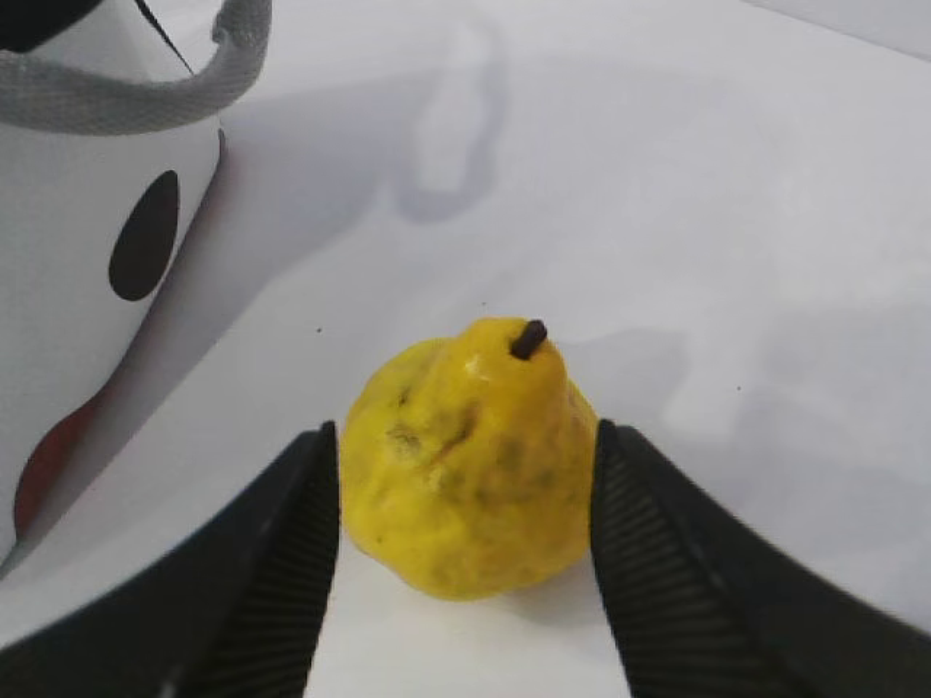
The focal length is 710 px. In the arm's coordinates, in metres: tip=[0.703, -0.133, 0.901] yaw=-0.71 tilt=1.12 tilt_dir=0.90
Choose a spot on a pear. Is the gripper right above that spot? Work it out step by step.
Pear: pixel (469, 458)
Spot straight below the gripper: (476, 581)
Offset right in the image ≈ 0.000 m
Offset up in the image ≈ 0.017 m
Image right, in the arm's axes = (cos(yaw), sin(yaw)) = (cos(-0.71), sin(-0.71)) = (0.758, -0.652)
Image up, in the arm's axes = (-sin(yaw), cos(yaw)) = (0.652, 0.758)
Move = offset right * image right + offset up * image up = 0.000 * (0.758, -0.652) + 0.017 * (0.652, 0.758) = (0.011, 0.013) m
Target = tip + move = (0.703, -0.133) + (0.011, 0.013) = (0.714, -0.120) m
Distance to move = sqrt(0.011^2 + 0.013^2) = 0.017 m
Lined up (within 0.02 m)? 0.017 < 0.02, so yes
